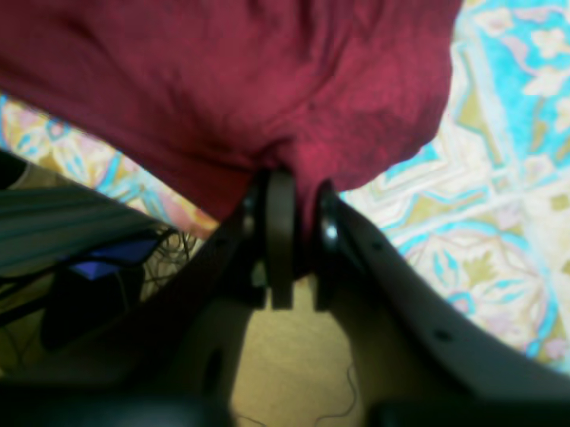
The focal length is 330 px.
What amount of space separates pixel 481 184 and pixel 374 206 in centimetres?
5.2

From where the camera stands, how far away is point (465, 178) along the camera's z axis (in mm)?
157

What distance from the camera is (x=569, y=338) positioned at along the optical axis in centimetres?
15.7

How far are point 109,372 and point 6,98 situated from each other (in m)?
0.23

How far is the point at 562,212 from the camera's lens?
0.494ft

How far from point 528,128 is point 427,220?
0.06 metres

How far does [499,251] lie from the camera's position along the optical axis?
15.9 centimetres

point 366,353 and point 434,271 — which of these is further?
point 434,271

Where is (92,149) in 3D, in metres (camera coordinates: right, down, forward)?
(-0.112, -0.037, 0.193)

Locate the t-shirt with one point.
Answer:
[248, 89]

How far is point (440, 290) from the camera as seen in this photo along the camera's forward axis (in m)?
0.17

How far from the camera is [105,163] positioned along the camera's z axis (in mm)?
191

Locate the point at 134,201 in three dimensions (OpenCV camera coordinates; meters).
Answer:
(-0.087, -0.007, 0.191)

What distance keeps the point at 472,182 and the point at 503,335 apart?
0.08 m

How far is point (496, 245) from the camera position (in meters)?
0.16

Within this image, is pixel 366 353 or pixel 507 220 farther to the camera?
pixel 507 220

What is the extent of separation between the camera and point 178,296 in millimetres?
67

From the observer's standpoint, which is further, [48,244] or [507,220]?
[48,244]
